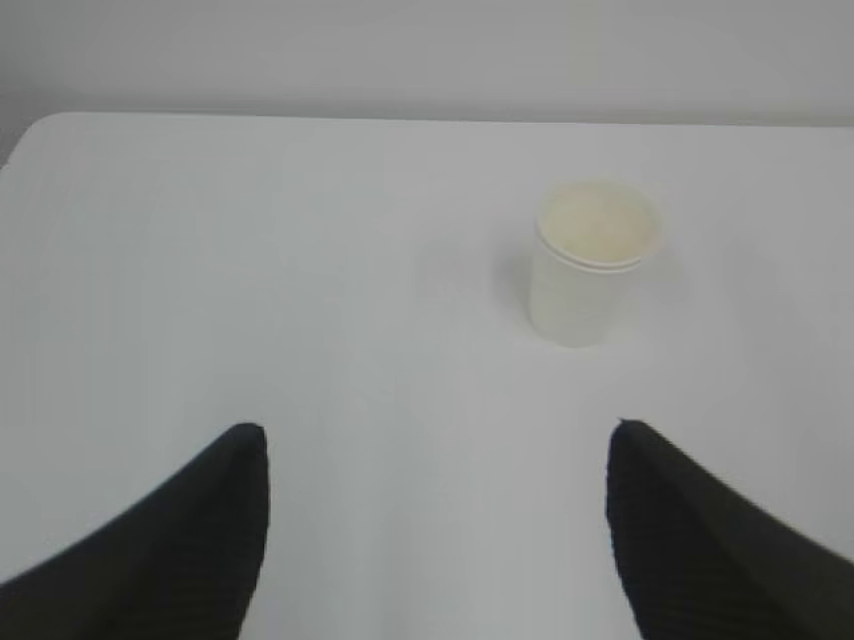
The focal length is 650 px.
Longest side of the paper cup — how long?
Answer: 10.4cm
From this photo, how wide is the paper cup?
Answer: 6.0cm
Camera-to-paper cup range?
Answer: 40.9cm
